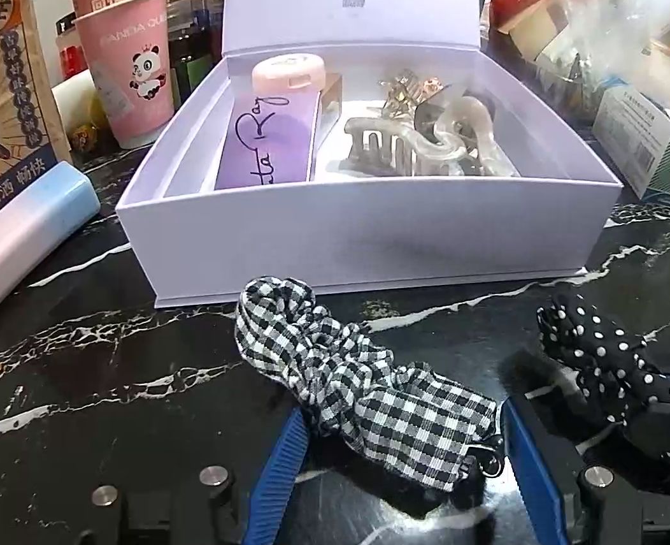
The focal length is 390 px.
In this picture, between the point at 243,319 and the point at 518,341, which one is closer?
the point at 243,319

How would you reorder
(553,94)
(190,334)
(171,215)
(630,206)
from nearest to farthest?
(171,215), (190,334), (630,206), (553,94)

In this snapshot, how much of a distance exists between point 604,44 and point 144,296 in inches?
15.36

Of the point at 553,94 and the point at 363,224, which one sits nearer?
the point at 363,224

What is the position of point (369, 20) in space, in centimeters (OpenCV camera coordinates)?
(2.0, -21.6, 28.3)

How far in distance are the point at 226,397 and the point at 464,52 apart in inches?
12.67

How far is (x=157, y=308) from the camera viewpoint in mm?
181

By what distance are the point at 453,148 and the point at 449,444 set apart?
155 millimetres

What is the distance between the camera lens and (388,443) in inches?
3.84

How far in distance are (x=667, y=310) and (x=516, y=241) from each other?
0.107 meters

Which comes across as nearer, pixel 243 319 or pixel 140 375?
pixel 243 319

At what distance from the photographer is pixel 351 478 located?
4.81 inches

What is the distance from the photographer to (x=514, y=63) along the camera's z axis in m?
0.333

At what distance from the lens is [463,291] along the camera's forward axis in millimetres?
177

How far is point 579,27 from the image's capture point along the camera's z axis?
9.31 inches

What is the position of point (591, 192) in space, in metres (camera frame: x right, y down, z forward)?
(0.111, -0.037, 0.142)

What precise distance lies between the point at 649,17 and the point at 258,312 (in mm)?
530

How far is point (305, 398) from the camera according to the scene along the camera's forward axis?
106 mm

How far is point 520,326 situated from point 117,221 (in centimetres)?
25.1

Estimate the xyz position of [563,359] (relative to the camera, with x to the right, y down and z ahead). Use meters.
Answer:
(0.084, 0.032, 0.124)

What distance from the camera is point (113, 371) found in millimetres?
157

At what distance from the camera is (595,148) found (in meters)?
0.287

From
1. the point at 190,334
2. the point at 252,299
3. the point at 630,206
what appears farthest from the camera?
the point at 630,206
